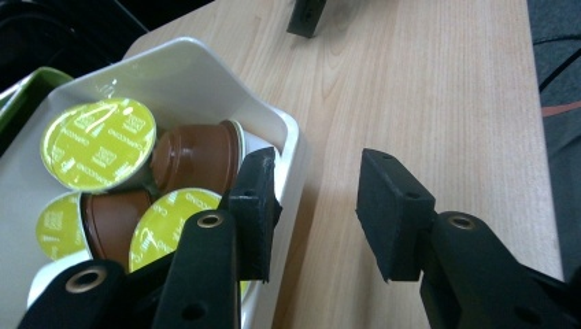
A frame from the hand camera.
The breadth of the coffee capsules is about 5.9 centimeters.
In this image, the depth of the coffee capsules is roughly 14.9 centimeters.
